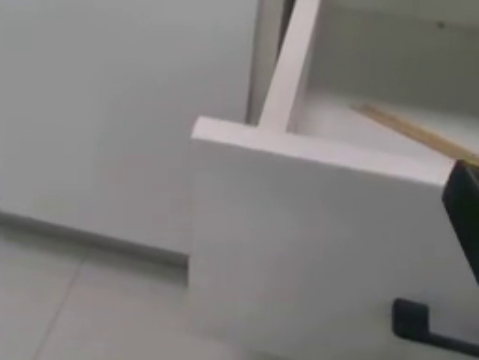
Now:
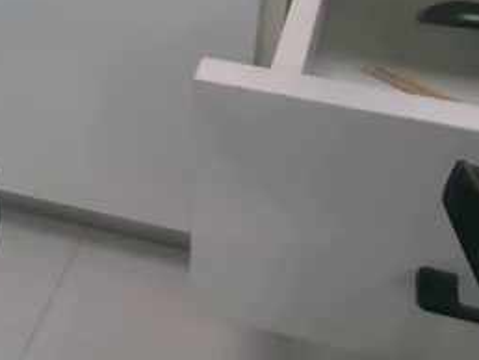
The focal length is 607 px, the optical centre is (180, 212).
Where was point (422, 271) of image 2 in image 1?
[397, 302]
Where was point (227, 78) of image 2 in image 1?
[221, 136]
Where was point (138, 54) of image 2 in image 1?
[139, 90]
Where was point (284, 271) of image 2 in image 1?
[275, 301]
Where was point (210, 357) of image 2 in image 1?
out of view
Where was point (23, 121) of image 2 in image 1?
[29, 149]
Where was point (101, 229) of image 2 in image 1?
[102, 249]
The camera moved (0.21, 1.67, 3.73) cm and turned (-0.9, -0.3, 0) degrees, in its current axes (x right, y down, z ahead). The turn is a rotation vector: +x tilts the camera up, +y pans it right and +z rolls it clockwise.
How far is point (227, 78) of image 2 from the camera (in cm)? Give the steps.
Same point in image 1: (221, 136)
Lens distortion: small
Corrected for the turn = (221, 136) rotated by (0.9, 0.3, 0) degrees = (224, 126)
Disparity in y = 126 - 78 = 48 px
Pixels from centre = 126 - 212 = -86 px
Depth = (focal length * move down - pixels from centre * move ahead) / disparity = (607 * 1.67 - (-86) * 3.73) / 48 = (1013.69 - (-320.78)) / 48 = 1334.47 / 48 = 27.8 cm
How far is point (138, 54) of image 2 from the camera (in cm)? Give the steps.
Same point in image 1: (139, 90)
Lens distortion: small
Corrected for the turn = (139, 90) rotated by (0.9, 0.3, 0) degrees = (142, 80)
Disparity in y = 80 - 54 = 26 px
Pixels from centre = 80 - 212 = -132 px
Depth = (focal length * move down - pixels from centre * move ahead) / disparity = (607 * 1.67 - (-132) * 3.73) / 26 = (1013.69 - (-492.36)) / 26 = 1506.05 / 26 = 57.9 cm
